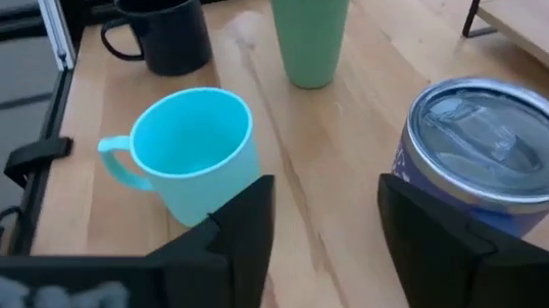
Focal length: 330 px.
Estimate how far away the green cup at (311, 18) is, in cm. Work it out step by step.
Physical span ~ 7.3 cm
Edge pixels: (272, 11), (344, 25)
Span in pixels = sqrt((344 - 272)**2 + (25 - 11)**2) = 73 px
Depth = focal length * physical span / span in pixels = 330 * 7.3 / 73 = 33.0 cm
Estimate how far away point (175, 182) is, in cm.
20.5
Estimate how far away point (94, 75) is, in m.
0.427
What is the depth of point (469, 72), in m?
0.396
